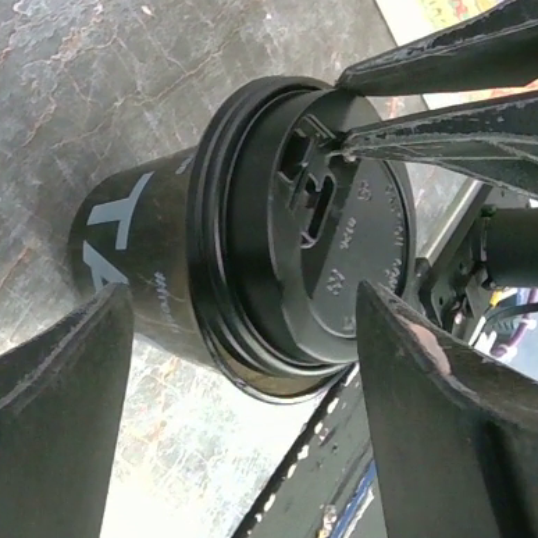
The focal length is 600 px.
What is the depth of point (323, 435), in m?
0.34
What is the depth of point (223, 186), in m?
0.15
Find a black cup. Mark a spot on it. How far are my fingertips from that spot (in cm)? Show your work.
Where the fingertips would meet: pixel (242, 296), depth ≈ 14.9 cm
Black cup: pixel (242, 230), depth ≈ 14.7 cm
Forward = object depth − fingertip depth = 14.7 − 14.9 = -0.2 cm
Right of the fingertips ≈ 0.0 cm
Down from the fingertips ≈ -1.6 cm
Total distance = √(forward² + right² + down²) = √((-0.2)² + 0.0² + (-1.6)²) = 1.6 cm
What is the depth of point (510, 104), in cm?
13.9
